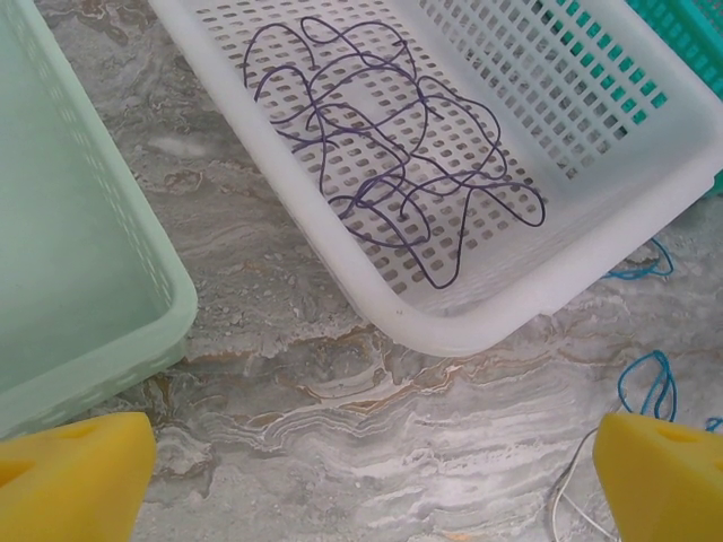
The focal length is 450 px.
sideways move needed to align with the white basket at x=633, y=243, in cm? right: 11.6
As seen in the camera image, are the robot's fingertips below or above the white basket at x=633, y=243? below
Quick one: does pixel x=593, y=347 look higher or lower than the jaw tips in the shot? higher
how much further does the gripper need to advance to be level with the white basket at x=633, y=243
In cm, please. 11.4
